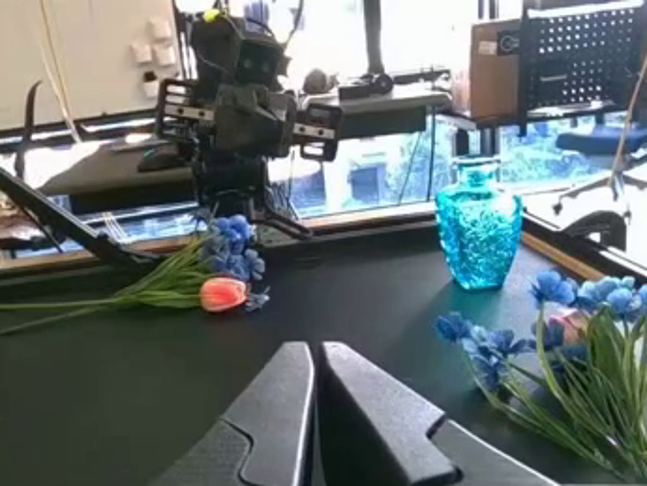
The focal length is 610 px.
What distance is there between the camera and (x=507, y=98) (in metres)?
2.406

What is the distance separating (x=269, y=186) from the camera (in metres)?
0.761

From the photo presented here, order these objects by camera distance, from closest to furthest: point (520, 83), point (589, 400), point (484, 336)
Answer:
point (589, 400) < point (484, 336) < point (520, 83)

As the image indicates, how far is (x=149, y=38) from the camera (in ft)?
10.009

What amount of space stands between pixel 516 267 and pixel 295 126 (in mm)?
278

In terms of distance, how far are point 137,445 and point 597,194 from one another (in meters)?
3.601

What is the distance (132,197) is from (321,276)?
0.553 metres

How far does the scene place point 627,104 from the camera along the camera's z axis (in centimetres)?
252.5

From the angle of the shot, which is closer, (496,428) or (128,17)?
(496,428)

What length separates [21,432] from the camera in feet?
1.412

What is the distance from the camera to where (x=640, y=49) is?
2457mm

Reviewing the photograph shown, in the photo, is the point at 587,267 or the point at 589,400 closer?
the point at 589,400

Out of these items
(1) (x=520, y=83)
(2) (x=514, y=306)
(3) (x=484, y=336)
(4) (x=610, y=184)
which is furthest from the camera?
(4) (x=610, y=184)

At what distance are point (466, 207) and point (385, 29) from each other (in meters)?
1.076

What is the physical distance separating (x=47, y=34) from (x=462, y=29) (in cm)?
194.7

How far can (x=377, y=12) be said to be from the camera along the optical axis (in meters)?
1.530

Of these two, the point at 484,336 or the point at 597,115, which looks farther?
the point at 597,115

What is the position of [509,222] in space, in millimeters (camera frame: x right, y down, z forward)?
(173, -19, 599)

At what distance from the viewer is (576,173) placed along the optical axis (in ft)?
12.058

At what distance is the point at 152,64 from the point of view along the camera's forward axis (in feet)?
10.125

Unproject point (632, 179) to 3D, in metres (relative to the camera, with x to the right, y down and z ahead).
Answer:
(1.626, -0.333, 3.419)

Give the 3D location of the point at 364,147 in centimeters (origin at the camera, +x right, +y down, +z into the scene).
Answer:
(8.1, -19.5, 127.9)

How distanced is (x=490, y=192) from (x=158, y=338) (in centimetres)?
34.7
